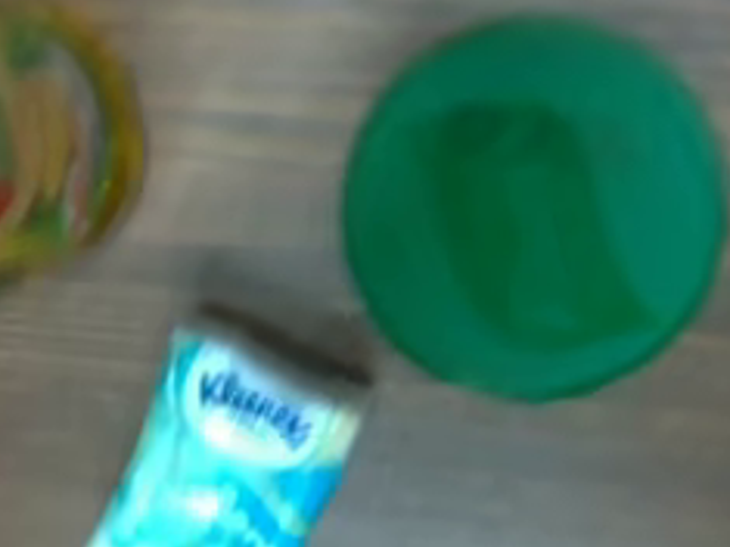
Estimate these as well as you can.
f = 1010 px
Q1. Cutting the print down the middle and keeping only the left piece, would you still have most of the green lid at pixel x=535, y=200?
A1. no

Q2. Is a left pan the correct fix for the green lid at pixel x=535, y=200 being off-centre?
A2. no

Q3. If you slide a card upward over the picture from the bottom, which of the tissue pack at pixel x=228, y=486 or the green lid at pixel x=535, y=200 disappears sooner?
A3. the tissue pack

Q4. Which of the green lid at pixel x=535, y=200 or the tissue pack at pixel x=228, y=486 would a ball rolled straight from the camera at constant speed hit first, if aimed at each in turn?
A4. the green lid

